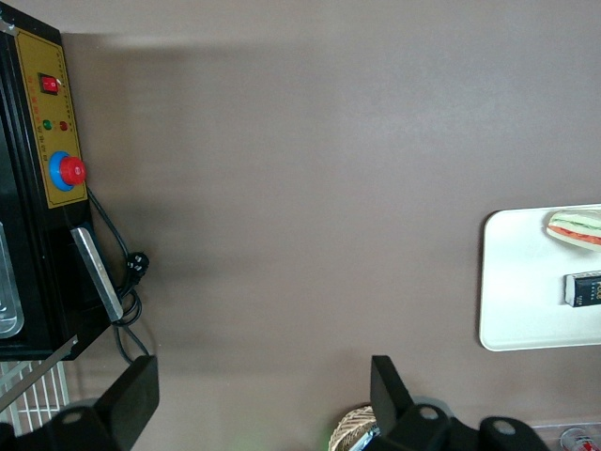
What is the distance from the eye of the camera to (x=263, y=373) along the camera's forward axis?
2.183 feet

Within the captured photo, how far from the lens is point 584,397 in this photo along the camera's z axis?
68.7 centimetres

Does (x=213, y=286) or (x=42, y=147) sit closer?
(x=42, y=147)

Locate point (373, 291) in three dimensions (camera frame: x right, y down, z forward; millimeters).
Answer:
(122, 107, 635)

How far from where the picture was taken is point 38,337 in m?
0.478

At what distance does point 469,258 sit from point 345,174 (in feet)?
0.857

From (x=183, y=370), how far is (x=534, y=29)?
2.646ft

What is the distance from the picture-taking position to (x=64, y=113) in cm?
52.3

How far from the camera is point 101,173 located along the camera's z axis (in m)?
0.581

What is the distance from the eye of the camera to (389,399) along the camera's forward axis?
108 mm

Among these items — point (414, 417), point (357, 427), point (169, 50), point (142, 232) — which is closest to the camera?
point (414, 417)

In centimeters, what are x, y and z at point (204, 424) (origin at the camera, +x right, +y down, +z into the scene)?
(-18.8, 36.7, 68.7)

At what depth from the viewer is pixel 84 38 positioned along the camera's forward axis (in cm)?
54.1

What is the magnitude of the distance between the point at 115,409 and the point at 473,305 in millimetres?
655

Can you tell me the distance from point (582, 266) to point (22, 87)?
0.881 metres

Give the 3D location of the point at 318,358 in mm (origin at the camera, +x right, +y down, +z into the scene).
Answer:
(28, 233, 662)

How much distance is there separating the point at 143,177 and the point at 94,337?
265 mm

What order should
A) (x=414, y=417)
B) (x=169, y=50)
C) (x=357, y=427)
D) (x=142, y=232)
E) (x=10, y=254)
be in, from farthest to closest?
(x=357, y=427)
(x=142, y=232)
(x=169, y=50)
(x=10, y=254)
(x=414, y=417)

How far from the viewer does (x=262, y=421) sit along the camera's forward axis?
686mm

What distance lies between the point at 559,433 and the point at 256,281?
2.131 feet

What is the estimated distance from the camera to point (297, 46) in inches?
21.62

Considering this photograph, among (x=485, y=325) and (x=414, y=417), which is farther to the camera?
(x=485, y=325)

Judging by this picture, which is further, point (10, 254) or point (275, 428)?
point (275, 428)
